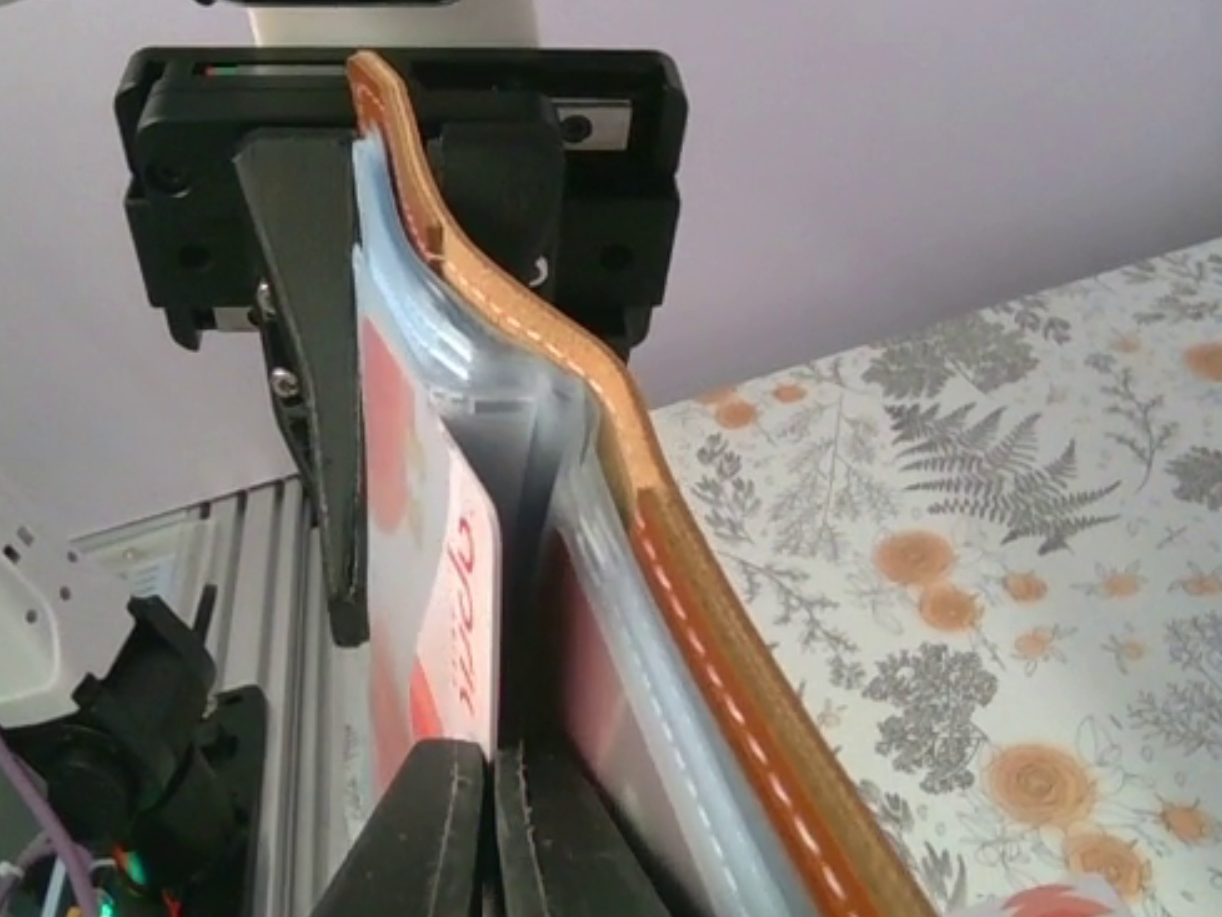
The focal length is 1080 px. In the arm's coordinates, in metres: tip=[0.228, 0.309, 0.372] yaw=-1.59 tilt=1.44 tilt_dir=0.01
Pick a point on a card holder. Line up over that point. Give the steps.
Card holder: at (635, 663)
Where the gripper would land: (503, 793)
Offset right in the image ≈ 0.015 m
Offset up in the image ≈ -0.009 m, ignoring height (the point only appears above the landing spot because of the viewpoint)
Image right, in the arm's axes = (cos(yaw), sin(yaw)) = (cos(-1.59), sin(-1.59)) = (-0.019, -1.000)
Image up, in the arm's axes = (-sin(yaw), cos(yaw)) = (1.000, -0.019)
Move = offset right * image right + offset up * image up = 0.015 * (-0.019, -1.000) + (-0.009) * (1.000, -0.019) = (-0.009, -0.015) m
Goal = tip + move = (0.228, 0.309) + (-0.009, -0.015) = (0.219, 0.294) m
Length of the move = sqrt((-0.009)^2 + (-0.015)^2) = 0.017 m
Lined up to begin with (within 0.02 m)? 0.017 < 0.02, so yes
